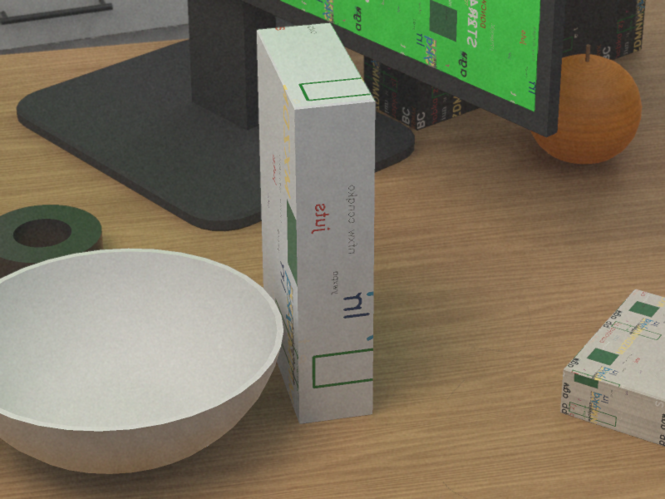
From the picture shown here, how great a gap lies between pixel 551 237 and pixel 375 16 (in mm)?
164

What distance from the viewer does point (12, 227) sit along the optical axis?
1029 mm

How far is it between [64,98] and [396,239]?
26.6 cm

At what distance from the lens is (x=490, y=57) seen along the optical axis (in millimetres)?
948

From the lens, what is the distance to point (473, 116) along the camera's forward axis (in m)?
1.191

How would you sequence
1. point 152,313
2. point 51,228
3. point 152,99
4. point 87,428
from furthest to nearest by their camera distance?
point 152,99
point 51,228
point 152,313
point 87,428

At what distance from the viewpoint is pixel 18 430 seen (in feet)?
2.679

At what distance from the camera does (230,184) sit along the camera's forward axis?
1.091 meters

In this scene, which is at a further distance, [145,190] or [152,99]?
[152,99]

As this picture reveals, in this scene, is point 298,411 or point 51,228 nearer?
point 298,411

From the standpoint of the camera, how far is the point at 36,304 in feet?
3.039

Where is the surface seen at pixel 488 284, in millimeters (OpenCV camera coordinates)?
(85, 19, 1011)

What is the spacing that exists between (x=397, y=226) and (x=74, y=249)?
0.614 ft

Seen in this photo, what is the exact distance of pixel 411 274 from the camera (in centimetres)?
102.0

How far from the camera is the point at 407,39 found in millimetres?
992

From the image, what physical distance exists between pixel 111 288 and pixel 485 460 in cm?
21.0

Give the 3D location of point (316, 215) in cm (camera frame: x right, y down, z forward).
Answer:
(-0.7, -1.5, 84.3)
